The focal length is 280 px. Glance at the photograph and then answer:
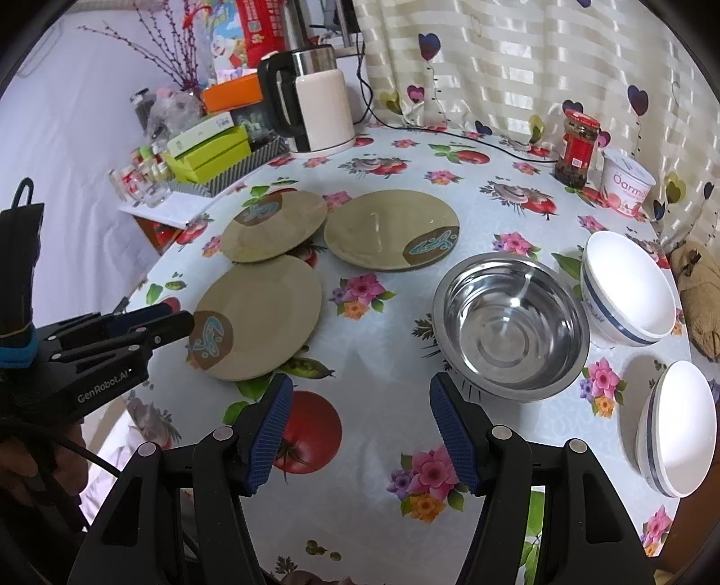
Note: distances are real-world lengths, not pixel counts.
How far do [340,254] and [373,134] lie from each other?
0.443 m

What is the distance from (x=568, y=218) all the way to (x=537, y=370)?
26.0 cm

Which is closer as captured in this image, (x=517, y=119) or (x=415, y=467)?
(x=415, y=467)

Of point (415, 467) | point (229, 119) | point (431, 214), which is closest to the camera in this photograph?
point (415, 467)

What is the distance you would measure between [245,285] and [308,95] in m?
0.372

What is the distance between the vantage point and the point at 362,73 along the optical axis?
45.4 cm

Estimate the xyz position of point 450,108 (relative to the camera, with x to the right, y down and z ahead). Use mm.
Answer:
(198, -428, 463)

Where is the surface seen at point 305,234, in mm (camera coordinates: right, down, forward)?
(-62, -82, 306)

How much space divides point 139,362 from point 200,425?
12.9 centimetres

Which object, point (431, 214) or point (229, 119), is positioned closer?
point (431, 214)

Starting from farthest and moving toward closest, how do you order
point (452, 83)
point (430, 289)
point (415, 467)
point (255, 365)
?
point (452, 83) > point (430, 289) > point (255, 365) > point (415, 467)

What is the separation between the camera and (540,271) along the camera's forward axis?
195 millimetres

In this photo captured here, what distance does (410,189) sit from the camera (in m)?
0.361

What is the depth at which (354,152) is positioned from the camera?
48.0 centimetres

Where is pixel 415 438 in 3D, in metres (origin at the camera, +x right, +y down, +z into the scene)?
(0.040, 0.093, 0.176)

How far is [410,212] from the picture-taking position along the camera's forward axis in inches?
12.32

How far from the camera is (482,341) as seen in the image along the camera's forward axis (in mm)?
208

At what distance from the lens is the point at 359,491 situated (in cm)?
15.8

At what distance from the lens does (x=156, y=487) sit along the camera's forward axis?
0.047 meters

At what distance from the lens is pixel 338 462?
173 millimetres

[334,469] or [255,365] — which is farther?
[255,365]

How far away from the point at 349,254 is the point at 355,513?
229 millimetres

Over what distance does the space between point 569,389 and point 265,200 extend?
1.426ft
